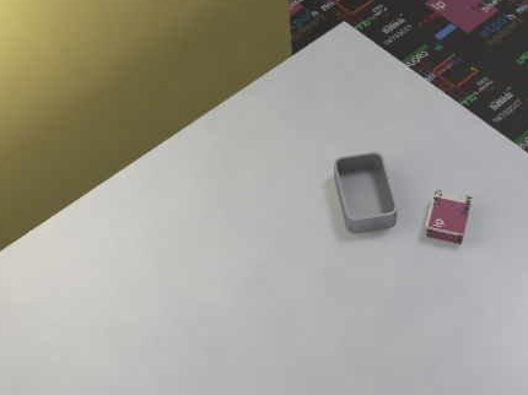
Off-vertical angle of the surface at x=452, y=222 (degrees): 90
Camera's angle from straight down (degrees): 36
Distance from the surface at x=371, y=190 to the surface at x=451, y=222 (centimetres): 12.1
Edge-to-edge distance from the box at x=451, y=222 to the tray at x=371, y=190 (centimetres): 3.9
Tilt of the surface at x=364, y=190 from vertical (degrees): 90
